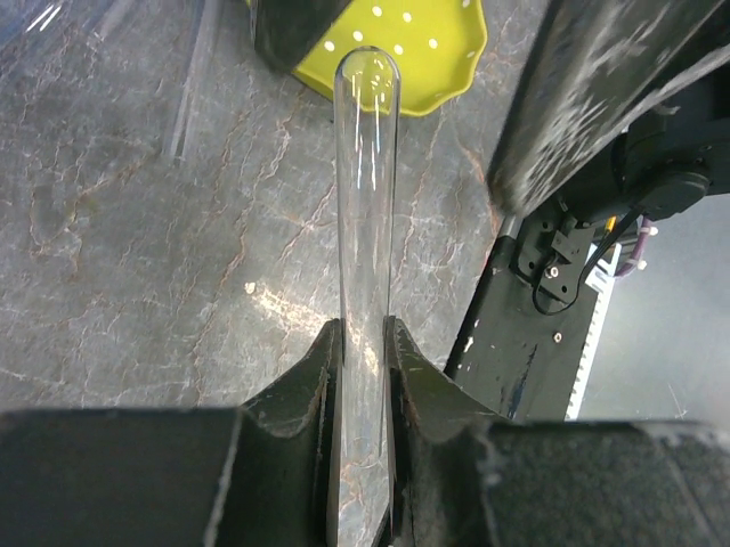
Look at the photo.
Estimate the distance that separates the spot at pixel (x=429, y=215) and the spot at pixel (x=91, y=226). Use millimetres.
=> 221 mm
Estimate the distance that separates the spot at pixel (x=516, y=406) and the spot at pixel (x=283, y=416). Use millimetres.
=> 313 mm
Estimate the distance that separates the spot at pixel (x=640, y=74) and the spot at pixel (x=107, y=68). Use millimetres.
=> 284 mm
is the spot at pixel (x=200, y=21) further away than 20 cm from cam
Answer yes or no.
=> Yes
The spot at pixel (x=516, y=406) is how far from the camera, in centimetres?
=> 34.9 cm
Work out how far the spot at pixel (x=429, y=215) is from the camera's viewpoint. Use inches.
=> 13.4 in
